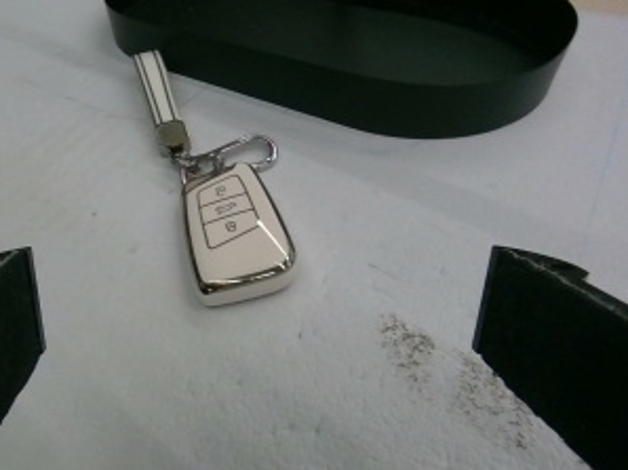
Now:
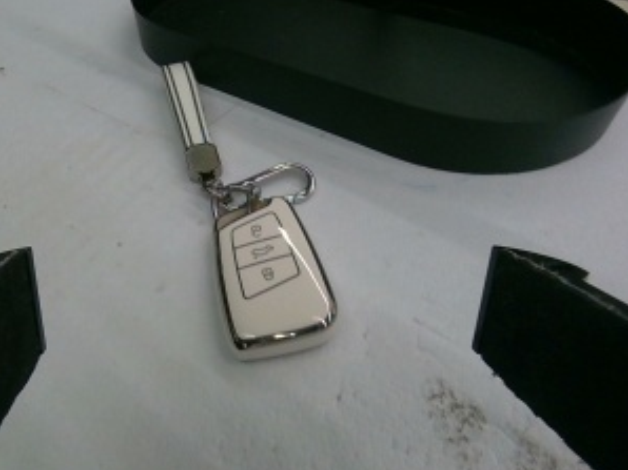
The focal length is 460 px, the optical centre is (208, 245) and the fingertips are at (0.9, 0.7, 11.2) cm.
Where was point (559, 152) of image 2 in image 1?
[502, 117]
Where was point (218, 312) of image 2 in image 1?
[186, 268]
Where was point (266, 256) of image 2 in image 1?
[229, 211]
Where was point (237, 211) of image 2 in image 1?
[203, 177]
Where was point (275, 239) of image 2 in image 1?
[238, 197]
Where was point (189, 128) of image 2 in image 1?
[159, 107]
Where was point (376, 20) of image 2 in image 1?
[336, 10]
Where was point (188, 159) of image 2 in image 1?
[158, 135]
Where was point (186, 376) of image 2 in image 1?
[157, 324]
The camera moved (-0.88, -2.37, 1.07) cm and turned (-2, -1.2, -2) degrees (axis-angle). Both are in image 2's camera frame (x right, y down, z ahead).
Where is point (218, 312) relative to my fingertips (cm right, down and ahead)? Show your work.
In image 1: (186, 268)
Lens distortion: small
With the camera's turn undone = (186, 268) rotated by (2, 1.2, 2) degrees = (195, 251)
Disparity in y = 251 − 312 = -61 px
Pixels from centre = 251 − 245 = 6 px
Depth = (focal length × move down − pixels from centre × move ahead) ÷ disparity = (460 × (-2.37) − 6 × 1.07) ÷ (-61) = (-1090.2 − 6.42) ÷ (-61) = -1096.62 ÷ (-61) = 18.0 cm
Right of the camera = (x − centre x) × depth ÷ focal length = (218 − 208) × 18.0 ÷ 460 = 0.4 cm
Down from the camera = (y − centre y) × depth ÷ focal length = (312 − 245) × 18.0 ÷ 460 = 2.6 cm
Offset = (right, down, depth) − fingertips = (0.4, 2.6, 18.0) − (0.9, 0.7, 11.2) = (-0.5, 1.9, 6.8) cm
If I closed now, would that point be between the fingertips? no
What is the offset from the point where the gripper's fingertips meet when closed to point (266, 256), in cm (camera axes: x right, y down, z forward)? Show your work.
In image 1: (229, 211)
Lens distortion: small
With the camera's turn undone = (229, 211) rotated by (2, 1.2, 2) degrees = (240, 196)
Disparity in y = 196 − 256 = -60 px
Pixels from centre = 196 − 245 = -49 px
Depth = (focal length × move down − pixels from centre × move ahead) ÷ disparity = (460 × (-2.37) − (-49) × 1.07) ÷ (-60) = (-1090.2 − (-52.43)) ÷ (-60) = -1037.77 ÷ (-60) = 17.3 cm
Right of the camera = (x − centre x) × depth ÷ focal length = (266 − 208) × 17.3 ÷ 460 = 2.2 cm
Down from the camera = (y − centre y) × depth ÷ focal length = (256 − 245) × 17.3 ÷ 460 = 0.4 cm
Offset = (right, down, depth) − fingertips = (2.2, 0.4, 17.3) − (0.9, 0.7, 11.2) = (1.3, -0.3, 6.1) cm
If I closed now, would that point be between the fingertips? no
